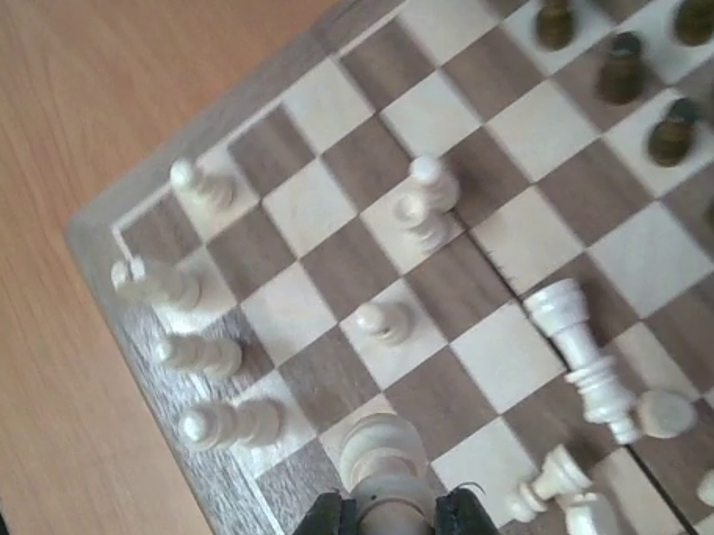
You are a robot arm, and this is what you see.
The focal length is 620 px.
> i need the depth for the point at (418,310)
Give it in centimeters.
22.3cm
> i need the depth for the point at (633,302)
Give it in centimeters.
20.3cm
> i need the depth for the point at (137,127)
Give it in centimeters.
31.1cm
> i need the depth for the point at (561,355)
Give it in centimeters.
20.6cm
